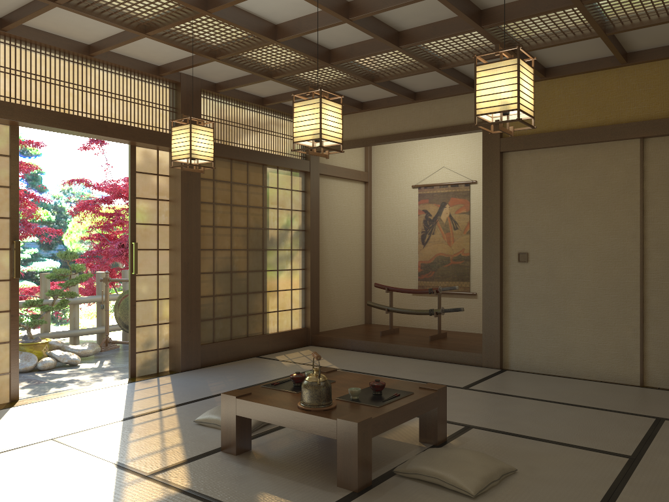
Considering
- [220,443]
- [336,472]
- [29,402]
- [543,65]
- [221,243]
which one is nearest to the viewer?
[336,472]

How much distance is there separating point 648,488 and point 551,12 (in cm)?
313

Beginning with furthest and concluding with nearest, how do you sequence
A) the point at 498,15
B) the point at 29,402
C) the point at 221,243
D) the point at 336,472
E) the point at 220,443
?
the point at 221,243 → the point at 29,402 → the point at 498,15 → the point at 220,443 → the point at 336,472

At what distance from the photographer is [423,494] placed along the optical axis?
2871 mm

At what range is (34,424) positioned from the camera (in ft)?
13.2

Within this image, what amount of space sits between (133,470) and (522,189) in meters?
4.42

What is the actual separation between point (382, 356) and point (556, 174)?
271 cm

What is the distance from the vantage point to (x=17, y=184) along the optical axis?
472cm

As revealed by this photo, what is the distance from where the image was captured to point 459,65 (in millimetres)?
5286

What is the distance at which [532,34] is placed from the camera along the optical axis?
4.77m

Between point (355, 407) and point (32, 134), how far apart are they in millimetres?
9992

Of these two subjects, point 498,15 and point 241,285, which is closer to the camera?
point 498,15

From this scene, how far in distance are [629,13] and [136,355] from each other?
5.11m

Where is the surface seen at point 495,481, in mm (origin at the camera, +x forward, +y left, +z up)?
(2965, -824, -1178)

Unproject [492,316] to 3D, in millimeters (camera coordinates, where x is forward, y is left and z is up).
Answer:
(5972, -1633, -670)

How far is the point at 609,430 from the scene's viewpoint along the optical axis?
3.90m

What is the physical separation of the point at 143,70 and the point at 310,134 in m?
2.80

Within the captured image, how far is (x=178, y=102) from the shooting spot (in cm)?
582

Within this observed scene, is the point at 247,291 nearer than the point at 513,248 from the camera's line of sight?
No

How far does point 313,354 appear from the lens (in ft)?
10.6

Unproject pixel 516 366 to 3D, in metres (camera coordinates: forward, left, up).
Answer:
(5.90, -1.85, -1.17)

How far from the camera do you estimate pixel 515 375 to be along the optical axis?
221 inches

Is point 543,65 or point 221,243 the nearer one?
point 543,65
